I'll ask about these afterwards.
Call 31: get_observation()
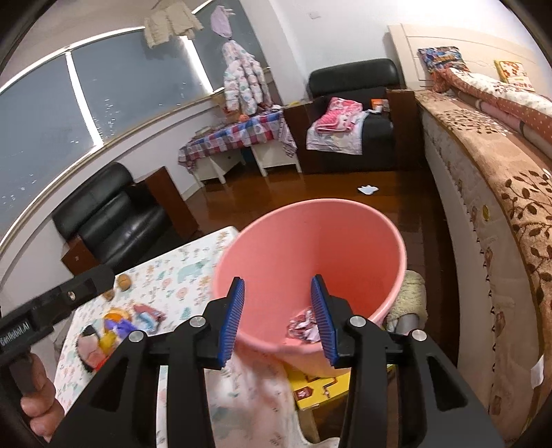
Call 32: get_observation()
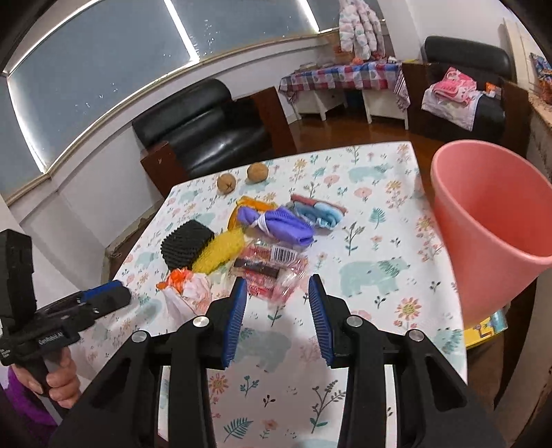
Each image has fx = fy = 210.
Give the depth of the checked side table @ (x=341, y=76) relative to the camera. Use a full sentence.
In this image, the depth of the checked side table @ (x=341, y=76) is roughly 52.9 in.
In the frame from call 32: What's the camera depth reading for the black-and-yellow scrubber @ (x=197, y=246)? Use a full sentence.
The depth of the black-and-yellow scrubber @ (x=197, y=246) is 10.0 in.
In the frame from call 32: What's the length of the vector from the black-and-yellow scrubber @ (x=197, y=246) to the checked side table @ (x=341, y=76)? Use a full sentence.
The straight-line distance between the black-and-yellow scrubber @ (x=197, y=246) and the checked side table @ (x=341, y=76) is 69.5 in.
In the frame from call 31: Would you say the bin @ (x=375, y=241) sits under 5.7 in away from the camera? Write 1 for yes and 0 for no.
0
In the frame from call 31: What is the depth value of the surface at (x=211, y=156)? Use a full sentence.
Measured from the camera, the surface at (x=211, y=156) is 77.6 in away.
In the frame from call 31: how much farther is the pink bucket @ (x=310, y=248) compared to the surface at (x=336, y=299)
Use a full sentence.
Along the optical axis, the pink bucket @ (x=310, y=248) is offset behind the surface at (x=336, y=299) by 9.7 in.
